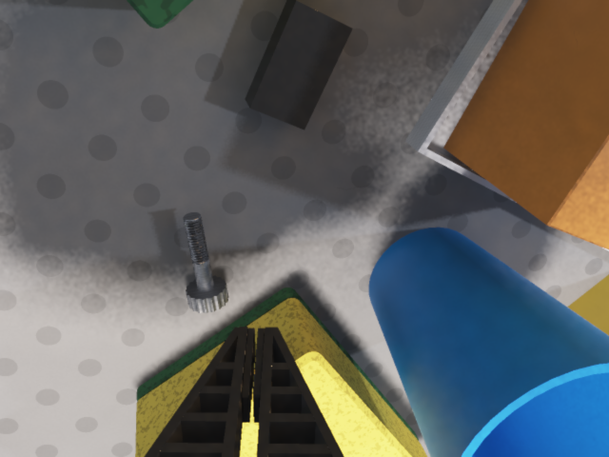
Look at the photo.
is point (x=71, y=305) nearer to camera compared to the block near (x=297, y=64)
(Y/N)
N.
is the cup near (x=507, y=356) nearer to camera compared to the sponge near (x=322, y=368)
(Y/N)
Y.
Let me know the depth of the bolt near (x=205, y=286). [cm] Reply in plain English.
The bolt near (x=205, y=286) lies at roughly 19.1 cm from the camera.
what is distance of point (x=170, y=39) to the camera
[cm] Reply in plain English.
In this image, the depth of point (x=170, y=39) is roughly 16.1 cm.
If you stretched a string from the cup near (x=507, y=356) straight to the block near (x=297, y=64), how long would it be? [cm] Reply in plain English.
Measured in 3D, the distance from the cup near (x=507, y=356) to the block near (x=297, y=64) is 9.8 cm.
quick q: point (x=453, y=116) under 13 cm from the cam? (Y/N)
N.
